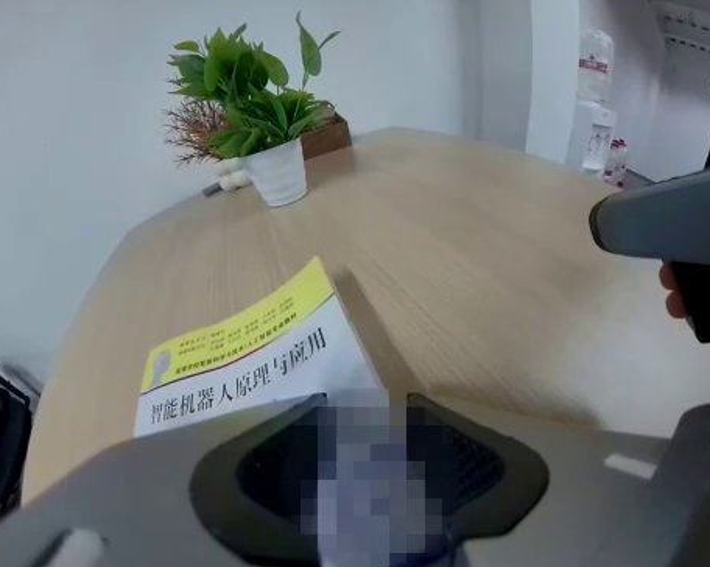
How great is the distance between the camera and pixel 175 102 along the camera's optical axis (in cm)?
46.0

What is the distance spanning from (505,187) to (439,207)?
0.125 metres

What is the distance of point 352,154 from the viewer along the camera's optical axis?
540 mm

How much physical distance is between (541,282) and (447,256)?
0.088 m

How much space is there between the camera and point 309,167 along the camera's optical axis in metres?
0.525

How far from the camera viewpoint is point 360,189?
1.199ft

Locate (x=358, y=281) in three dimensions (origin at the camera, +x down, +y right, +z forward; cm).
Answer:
(-0.2, 0.3, 21.2)

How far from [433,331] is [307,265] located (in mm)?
131

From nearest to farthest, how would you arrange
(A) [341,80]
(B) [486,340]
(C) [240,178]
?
1. (B) [486,340]
2. (C) [240,178]
3. (A) [341,80]

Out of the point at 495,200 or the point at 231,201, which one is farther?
the point at 231,201

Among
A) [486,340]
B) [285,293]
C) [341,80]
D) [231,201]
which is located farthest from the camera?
[341,80]

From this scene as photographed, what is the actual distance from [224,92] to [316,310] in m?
0.328

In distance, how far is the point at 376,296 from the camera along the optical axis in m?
0.194

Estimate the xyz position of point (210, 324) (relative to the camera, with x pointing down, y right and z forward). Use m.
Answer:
(0.040, -0.140, 0.206)

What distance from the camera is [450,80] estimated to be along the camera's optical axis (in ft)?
2.417

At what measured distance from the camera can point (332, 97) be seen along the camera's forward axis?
64.4 cm

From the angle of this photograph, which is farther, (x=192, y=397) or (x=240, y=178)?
(x=240, y=178)

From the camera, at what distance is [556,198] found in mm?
258

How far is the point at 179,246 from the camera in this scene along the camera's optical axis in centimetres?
36.1

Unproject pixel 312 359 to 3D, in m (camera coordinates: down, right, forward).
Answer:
(0.049, -0.028, 0.147)

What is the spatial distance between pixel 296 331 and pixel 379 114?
2.866ft

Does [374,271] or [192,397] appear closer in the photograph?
[192,397]

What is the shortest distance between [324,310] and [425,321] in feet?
0.249
